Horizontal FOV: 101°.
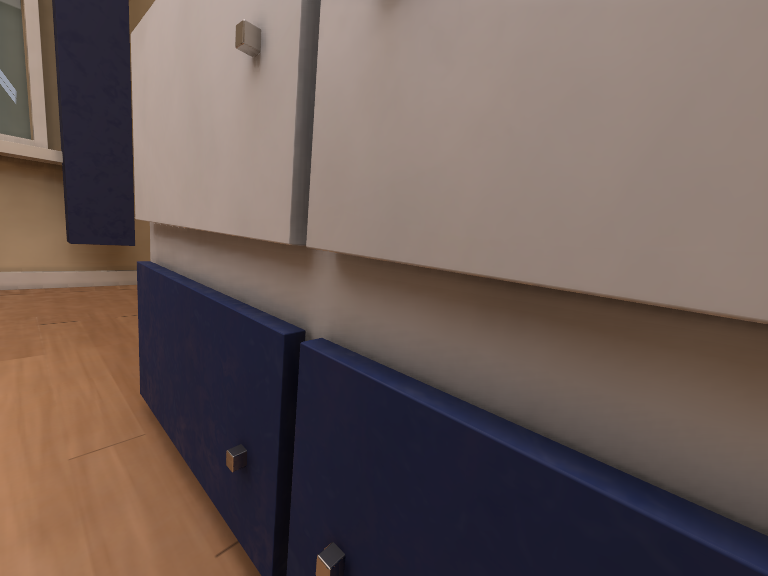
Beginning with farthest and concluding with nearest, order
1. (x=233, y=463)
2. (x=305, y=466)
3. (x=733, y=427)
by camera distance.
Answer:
(x=233, y=463), (x=305, y=466), (x=733, y=427)

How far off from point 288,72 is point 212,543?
0.689 meters

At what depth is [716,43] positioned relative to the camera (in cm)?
12.9

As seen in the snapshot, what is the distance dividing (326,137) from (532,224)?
0.667 feet

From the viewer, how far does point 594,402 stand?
0.637 feet

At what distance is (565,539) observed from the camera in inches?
6.98

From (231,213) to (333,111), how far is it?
0.221 metres

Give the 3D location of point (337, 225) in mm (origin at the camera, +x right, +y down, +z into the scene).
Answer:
(-42, -57, 286)

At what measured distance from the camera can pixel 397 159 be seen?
23.8 centimetres

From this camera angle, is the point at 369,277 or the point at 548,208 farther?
the point at 369,277

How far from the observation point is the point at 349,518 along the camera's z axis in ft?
0.982

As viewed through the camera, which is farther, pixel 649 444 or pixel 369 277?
pixel 369 277

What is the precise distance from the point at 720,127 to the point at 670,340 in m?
0.104

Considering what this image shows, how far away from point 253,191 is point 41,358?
126.0 cm

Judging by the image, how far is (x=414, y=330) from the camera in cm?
28.0

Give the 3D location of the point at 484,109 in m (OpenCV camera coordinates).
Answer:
(0.062, -0.109, 0.193)

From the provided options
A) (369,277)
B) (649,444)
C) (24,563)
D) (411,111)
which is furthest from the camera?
(24,563)

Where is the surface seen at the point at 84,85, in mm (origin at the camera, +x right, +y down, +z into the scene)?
(-1645, -1112, 1732)

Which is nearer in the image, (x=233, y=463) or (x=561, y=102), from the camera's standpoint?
(x=561, y=102)

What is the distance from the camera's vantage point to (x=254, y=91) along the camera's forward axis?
36.7 centimetres

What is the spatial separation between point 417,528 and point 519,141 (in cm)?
28.4

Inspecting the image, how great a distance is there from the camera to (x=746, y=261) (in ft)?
0.418

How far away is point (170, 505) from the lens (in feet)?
1.883
